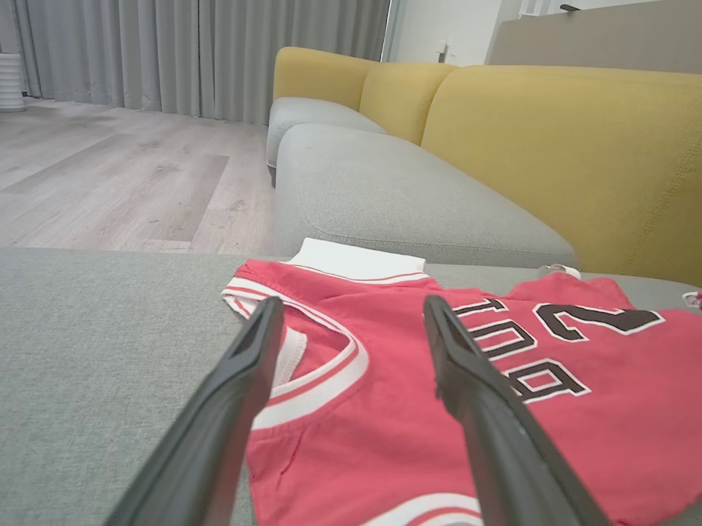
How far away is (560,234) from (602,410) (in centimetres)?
67.9

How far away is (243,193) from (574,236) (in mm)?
1320

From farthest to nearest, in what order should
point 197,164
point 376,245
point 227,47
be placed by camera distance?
point 227,47, point 197,164, point 376,245

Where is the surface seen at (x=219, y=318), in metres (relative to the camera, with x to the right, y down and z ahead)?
(-0.096, 0.041, 0.260)

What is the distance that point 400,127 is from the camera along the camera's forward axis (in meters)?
1.774

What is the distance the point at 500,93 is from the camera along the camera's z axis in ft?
3.496

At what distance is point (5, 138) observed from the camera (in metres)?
1.790

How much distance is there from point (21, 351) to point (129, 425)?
0.329ft

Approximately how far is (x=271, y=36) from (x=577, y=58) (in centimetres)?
264.8

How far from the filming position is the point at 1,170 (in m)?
1.418

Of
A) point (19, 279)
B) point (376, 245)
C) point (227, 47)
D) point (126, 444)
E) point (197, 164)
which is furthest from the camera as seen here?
point (227, 47)

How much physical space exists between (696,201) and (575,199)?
0.201m

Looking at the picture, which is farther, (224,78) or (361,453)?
(224,78)

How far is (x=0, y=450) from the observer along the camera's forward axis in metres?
0.153

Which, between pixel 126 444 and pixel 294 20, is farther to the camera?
pixel 294 20

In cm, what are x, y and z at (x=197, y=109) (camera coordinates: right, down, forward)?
(-135.6, -135.3, 318.6)

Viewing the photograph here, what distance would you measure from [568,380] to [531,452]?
19.4 cm

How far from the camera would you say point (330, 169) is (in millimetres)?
810

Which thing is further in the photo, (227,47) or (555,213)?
(227,47)

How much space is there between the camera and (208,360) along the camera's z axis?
0.728 ft

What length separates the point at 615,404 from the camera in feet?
0.668

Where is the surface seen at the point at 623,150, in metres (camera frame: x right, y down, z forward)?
(0.516, -0.213, 0.670)

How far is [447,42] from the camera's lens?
6.796 feet
